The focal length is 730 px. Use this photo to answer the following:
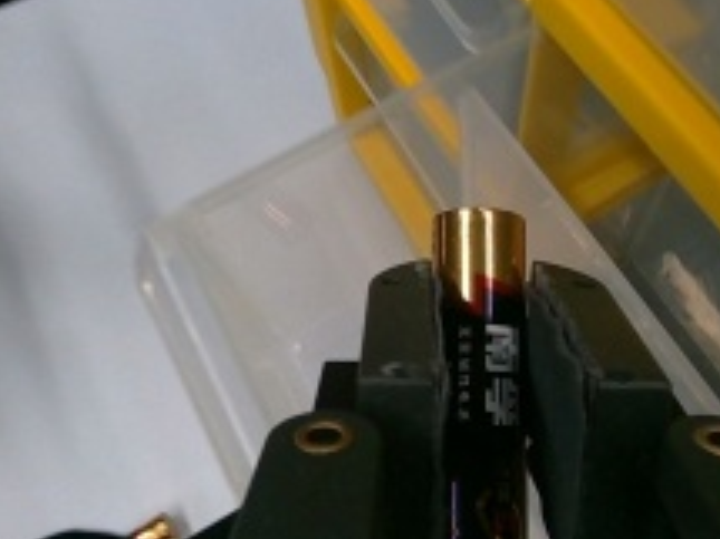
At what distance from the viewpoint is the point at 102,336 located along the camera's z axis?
359 mm

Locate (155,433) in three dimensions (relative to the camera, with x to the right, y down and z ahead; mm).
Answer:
(-91, 74, 335)

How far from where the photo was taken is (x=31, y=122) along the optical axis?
1.377 ft

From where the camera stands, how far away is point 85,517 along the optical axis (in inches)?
12.69

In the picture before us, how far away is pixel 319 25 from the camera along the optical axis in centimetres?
30.1

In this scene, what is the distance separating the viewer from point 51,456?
0.336 metres

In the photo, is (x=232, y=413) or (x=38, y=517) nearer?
(x=232, y=413)

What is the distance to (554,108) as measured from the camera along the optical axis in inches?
7.28

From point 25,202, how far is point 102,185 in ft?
0.135

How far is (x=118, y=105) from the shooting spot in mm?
418

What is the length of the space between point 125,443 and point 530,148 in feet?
0.765

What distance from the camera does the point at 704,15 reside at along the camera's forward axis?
0.379ft

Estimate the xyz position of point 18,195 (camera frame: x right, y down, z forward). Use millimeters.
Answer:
(-181, -39, 399)

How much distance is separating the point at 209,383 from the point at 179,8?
0.369 metres

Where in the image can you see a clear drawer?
(259, 259)

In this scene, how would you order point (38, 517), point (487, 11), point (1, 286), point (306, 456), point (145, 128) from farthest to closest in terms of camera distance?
point (145, 128) > point (1, 286) > point (38, 517) > point (487, 11) > point (306, 456)

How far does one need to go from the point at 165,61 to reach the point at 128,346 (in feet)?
0.568

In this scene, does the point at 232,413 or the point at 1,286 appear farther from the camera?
the point at 1,286
